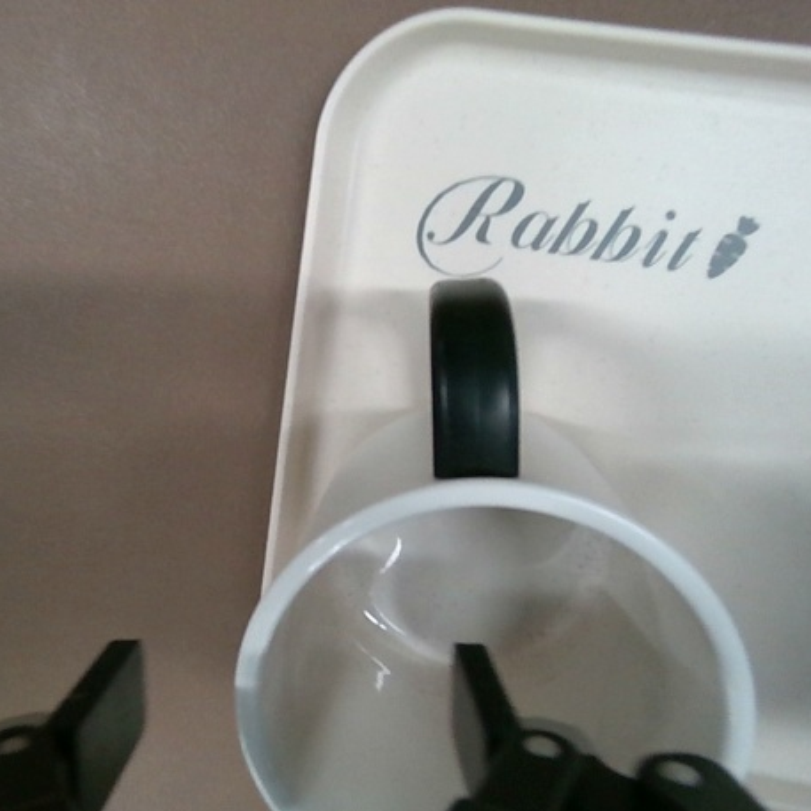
(1) How far forward until the jaws are level with the cream tray seen at (352,213) (meters)?
Solution: 0.034 m
(2) Should the end effector go left or right so it's aligned with the cream tray seen at (352,213)?
Solution: right
(3) Are my fingertips within 0.14 m of the cup seen at (494,606)? Return a boolean.
Solution: true
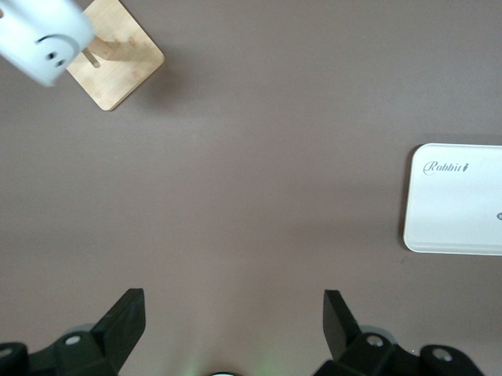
(4) How far forward until the jaws are level with the cup seen at (39,35) (meters)?
Solution: 0.156 m
(5) Should the end effector go left or right so it's aligned with the cup seen at (39,35)?
Solution: left
